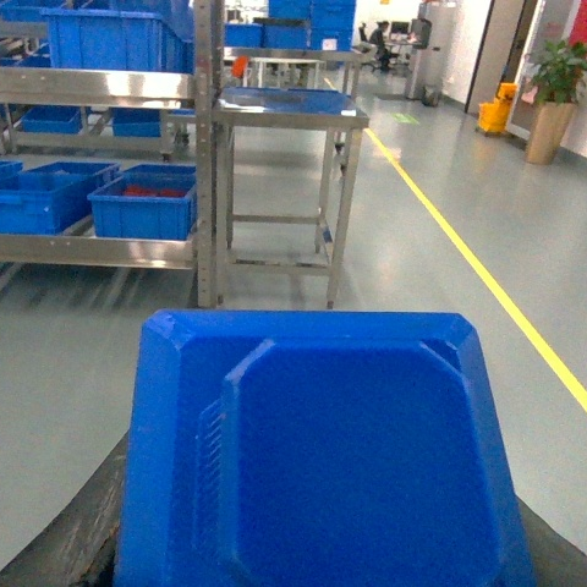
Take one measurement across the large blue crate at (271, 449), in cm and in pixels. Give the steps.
True span ≈ 4.8 cm
Edges: (129, 449), (504, 449)
Span in pixels = 504 − 129 = 375 px
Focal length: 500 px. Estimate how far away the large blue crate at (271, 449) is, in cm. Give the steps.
Distance = focal length × true span ÷ span in pixels = 500 × 4.8 ÷ 375 = 6.4 cm
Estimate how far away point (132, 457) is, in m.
0.06
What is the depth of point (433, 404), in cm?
6.4
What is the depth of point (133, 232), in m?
1.77
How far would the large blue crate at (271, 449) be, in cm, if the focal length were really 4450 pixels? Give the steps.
Distance = focal length × true span ÷ span in pixels = 4450 × 4.8 ÷ 375 = 57.0 cm
